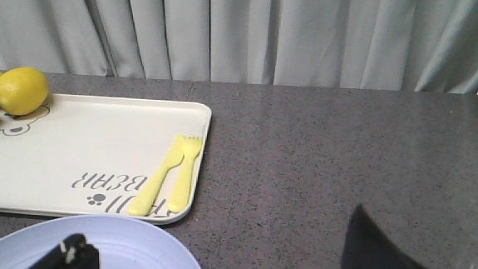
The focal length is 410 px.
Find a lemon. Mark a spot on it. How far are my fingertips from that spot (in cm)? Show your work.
Where the fingertips would meet: at (219, 260), depth ≈ 11.7 cm
Lemon: at (22, 87), depth ≈ 57.5 cm
Forward = object depth − fingertip depth = 57.5 − 11.7 = 45.8 cm
Right of the fingertips ≈ -26.3 cm
Down from the fingertips ≈ -11.6 cm
Total distance = √(forward² + right² + down²) = √(45.8² + (-26.3)² + (-11.6)²) = 54.1 cm
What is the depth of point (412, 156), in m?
0.536
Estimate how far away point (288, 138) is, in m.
0.569
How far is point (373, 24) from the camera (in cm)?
64.7
